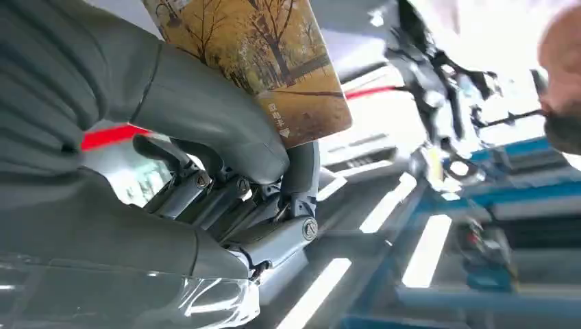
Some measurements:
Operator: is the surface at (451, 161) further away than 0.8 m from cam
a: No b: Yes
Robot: b: Yes
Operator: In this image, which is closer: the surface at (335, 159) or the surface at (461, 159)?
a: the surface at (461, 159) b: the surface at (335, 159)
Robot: a: the surface at (461, 159)
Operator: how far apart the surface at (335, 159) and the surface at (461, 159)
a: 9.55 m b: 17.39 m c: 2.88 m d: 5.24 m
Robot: d: 5.24 m
